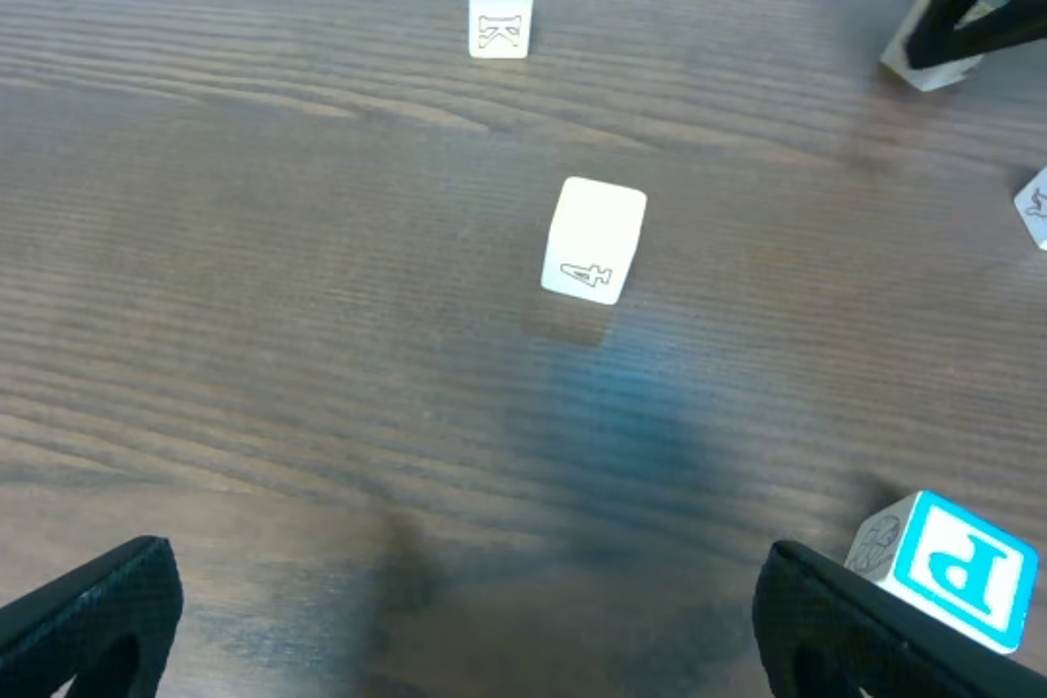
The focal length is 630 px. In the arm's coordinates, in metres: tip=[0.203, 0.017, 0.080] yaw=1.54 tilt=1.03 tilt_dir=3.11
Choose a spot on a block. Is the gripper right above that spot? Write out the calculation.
Block: pixel (929, 551)
Spot straight below the gripper: (454, 654)
Offset right in the picture ≈ 0.119 m
Offset up in the picture ≈ 0.021 m
Picture right, in the arm's axes = (cos(yaw), sin(yaw)) = (cos(1.54), sin(1.54)) = (0.031, 1.000)
Picture up, in the arm's axes = (-sin(yaw), cos(yaw)) = (-1.000, 0.031)
Move = offset right · picture right + offset up · picture up = 0.119 · (0.031, 1.000) + 0.021 · (-1.000, 0.031) = (-0.017, 0.120) m
New position = tip + move = (0.203, 0.017) + (-0.017, 0.120) = (0.186, 0.137) m
Length of the move = √((-0.017)² + 0.120²) = 0.121 m
Lined up (within 0.02 m)? 0.121 ≥ 0.02, so no
